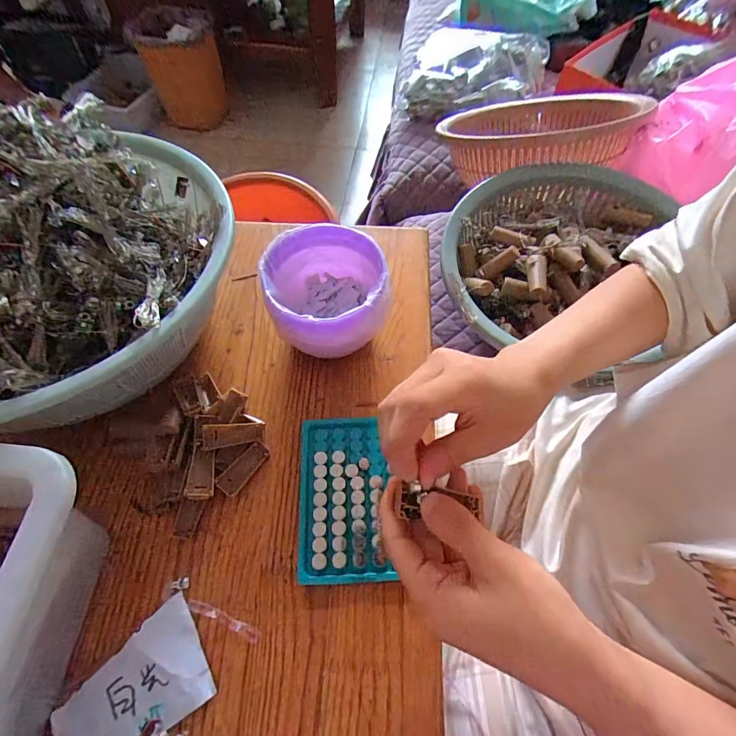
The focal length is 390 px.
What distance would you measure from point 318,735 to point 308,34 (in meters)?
2.187

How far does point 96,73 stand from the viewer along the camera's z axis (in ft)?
4.290

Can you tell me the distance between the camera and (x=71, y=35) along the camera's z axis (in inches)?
49.16

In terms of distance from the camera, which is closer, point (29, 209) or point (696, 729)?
point (696, 729)

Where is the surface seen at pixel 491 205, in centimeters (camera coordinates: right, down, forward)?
(15.6, -20.5, 49.8)

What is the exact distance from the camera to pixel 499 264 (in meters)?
0.446

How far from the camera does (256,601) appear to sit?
29.6 cm

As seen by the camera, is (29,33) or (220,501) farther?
(29,33)

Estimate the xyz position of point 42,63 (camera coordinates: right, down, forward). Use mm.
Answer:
(-1007, -945, 1221)

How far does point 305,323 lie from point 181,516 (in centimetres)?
18.7

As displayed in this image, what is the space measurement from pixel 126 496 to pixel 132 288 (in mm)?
173

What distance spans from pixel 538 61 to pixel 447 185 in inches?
12.36

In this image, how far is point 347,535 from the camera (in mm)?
313

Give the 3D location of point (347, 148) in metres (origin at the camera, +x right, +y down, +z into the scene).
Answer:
(-0.079, -0.854, 1.535)

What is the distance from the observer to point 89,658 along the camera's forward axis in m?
0.276

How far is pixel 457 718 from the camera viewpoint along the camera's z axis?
0.971ft

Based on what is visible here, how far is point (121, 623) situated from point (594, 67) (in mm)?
1010

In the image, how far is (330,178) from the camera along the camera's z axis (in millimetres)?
1601

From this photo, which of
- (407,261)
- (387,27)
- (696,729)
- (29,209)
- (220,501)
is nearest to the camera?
(696,729)

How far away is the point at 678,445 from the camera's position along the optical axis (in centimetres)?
24.3

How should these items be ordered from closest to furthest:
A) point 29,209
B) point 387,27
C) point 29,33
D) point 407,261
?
point 29,209, point 407,261, point 29,33, point 387,27

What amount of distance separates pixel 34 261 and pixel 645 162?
0.634 meters

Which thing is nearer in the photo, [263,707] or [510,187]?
[263,707]
